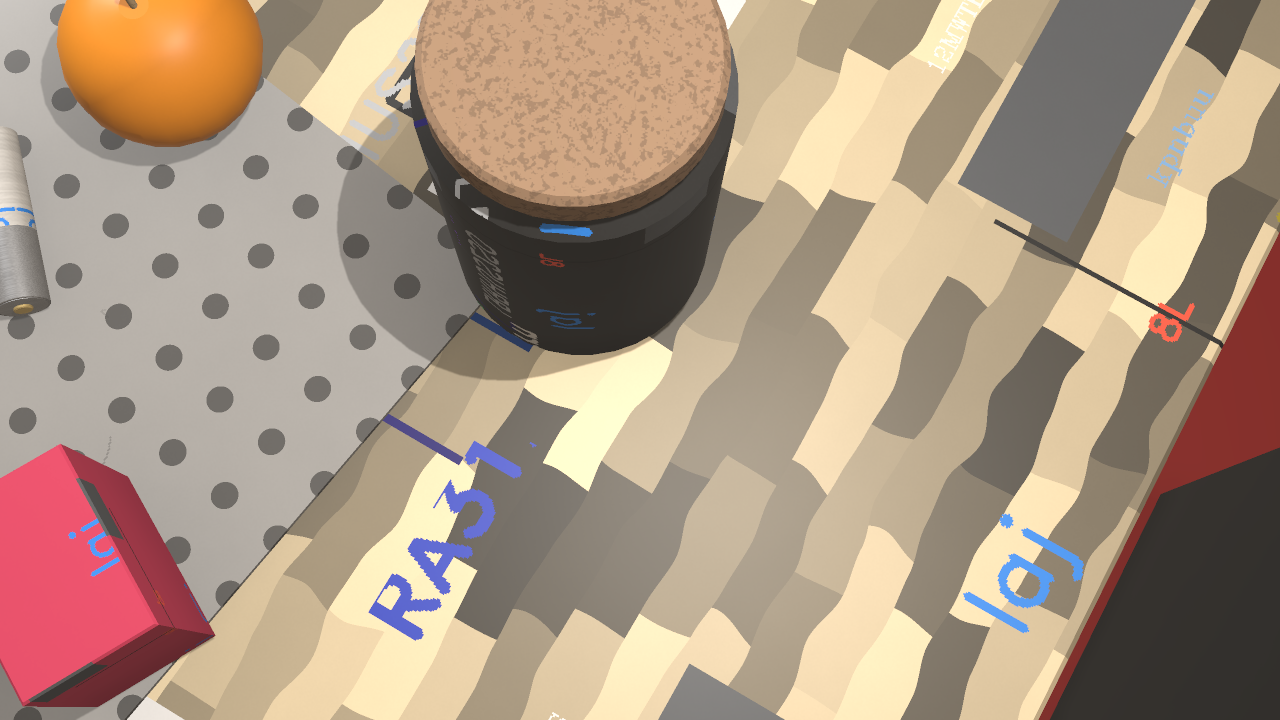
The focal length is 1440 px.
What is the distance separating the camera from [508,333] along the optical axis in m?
0.51

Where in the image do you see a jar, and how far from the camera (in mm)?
(577, 157), 363 mm

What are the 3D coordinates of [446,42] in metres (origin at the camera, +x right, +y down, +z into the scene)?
(-0.050, -0.082, 0.370)

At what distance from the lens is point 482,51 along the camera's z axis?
369 millimetres

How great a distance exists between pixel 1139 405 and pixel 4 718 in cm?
39.9

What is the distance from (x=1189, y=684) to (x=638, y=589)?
56.1 centimetres

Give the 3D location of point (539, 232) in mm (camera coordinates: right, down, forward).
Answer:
(-26, -33, 377)

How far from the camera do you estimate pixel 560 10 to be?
1.222 ft

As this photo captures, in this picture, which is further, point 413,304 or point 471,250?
point 413,304

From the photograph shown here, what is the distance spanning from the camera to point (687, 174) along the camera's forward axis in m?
0.38

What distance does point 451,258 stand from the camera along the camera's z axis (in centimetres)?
51.1

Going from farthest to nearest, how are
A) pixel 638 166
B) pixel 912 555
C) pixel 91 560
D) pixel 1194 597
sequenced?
pixel 1194 597, pixel 912 555, pixel 91 560, pixel 638 166

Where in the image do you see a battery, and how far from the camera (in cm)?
[18, 237], 49.2 cm

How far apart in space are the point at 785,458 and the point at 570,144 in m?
0.18

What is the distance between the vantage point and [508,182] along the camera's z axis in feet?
1.18

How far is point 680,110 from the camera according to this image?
0.37 metres

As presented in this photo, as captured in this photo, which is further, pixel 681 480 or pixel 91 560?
pixel 681 480

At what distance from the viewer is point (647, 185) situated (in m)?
0.36

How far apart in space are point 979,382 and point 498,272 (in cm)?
18.4
